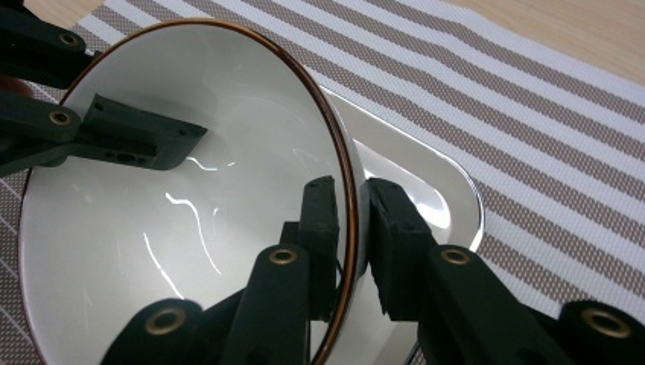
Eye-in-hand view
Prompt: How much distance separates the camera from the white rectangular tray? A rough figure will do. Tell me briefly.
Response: The white rectangular tray appears at a camera distance of 0.16 m.

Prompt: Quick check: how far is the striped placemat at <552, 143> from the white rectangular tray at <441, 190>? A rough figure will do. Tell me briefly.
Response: From the striped placemat at <552, 143> to the white rectangular tray at <441, 190> it is 0.07 m.

